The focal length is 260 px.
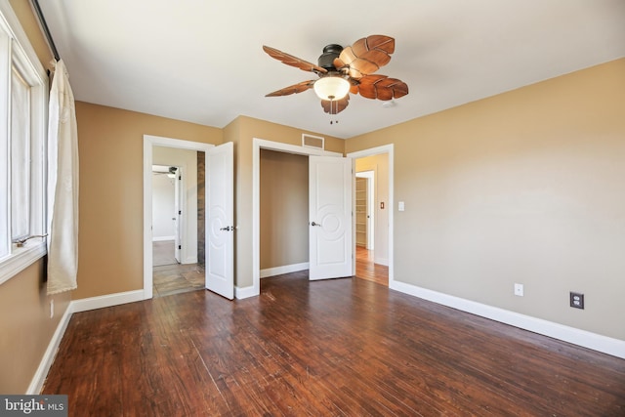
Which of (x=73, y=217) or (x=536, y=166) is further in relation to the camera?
(x=536, y=166)

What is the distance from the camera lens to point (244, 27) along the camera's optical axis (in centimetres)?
180

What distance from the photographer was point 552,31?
1.82 meters

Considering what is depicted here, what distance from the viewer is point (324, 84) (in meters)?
1.82

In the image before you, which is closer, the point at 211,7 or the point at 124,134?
the point at 211,7

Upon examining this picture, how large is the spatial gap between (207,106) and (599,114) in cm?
386

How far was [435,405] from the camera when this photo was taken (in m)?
1.61

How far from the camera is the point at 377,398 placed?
167 cm

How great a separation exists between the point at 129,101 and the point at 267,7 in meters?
2.27

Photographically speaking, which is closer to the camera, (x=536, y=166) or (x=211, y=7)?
(x=211, y=7)

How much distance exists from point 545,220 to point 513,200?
0.32 meters

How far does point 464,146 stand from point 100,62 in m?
3.73

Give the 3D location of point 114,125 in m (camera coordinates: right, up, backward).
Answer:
(-2.42, 1.02, -3.19)

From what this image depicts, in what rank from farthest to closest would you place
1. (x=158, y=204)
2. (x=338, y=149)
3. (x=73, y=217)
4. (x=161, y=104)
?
1. (x=158, y=204)
2. (x=338, y=149)
3. (x=161, y=104)
4. (x=73, y=217)

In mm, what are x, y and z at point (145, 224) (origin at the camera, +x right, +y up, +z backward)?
(-2155, -202, -3379)

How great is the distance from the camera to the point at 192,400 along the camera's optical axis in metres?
1.65

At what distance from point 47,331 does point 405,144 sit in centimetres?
418

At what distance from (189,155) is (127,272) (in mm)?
3023

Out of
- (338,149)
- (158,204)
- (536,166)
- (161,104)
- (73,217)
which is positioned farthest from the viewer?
(158,204)

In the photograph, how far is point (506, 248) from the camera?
9.03 feet

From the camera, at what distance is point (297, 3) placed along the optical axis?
1.58m

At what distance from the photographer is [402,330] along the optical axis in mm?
2578

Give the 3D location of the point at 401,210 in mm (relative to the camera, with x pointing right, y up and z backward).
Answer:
(1280, -28, -3738)
